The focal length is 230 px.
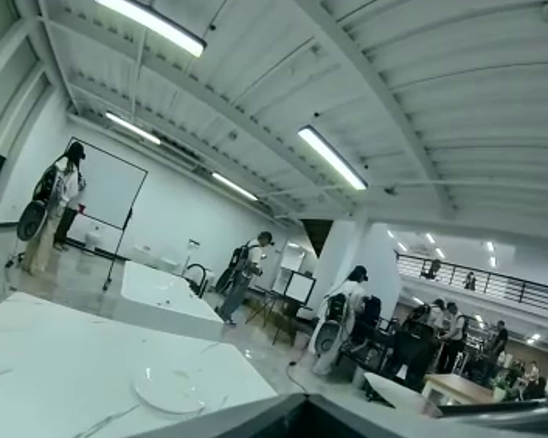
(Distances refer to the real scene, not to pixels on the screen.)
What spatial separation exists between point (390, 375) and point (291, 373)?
46.76 inches

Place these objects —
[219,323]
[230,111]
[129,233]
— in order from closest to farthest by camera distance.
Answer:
[219,323]
[230,111]
[129,233]

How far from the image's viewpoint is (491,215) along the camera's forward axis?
2.382 m

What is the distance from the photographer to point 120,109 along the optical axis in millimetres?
3910

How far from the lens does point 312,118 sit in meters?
2.811

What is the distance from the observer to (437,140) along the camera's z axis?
208.7cm

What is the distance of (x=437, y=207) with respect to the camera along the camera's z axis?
3.018 m

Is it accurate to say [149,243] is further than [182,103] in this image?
Yes

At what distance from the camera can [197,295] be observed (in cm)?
216.7

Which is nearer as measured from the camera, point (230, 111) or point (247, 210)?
point (230, 111)

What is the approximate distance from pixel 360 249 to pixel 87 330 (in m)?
4.059

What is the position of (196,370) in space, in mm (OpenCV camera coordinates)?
(-208, 369, 499)

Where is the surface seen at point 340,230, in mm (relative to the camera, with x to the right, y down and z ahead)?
(1287, 199, 4433)

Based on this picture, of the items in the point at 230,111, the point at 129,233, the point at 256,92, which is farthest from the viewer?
the point at 129,233

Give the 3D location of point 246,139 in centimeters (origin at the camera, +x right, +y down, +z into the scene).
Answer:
(-46.8, -133.1, 395.3)

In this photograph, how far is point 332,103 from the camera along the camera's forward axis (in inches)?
95.24

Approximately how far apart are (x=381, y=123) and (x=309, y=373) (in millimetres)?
3075

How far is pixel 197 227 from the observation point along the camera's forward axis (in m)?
5.149

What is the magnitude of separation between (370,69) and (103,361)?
2328 mm

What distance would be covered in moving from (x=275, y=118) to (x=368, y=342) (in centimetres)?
341.6

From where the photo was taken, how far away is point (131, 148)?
15.150ft

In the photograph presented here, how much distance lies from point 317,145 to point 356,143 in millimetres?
573

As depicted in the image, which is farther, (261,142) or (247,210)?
(247,210)
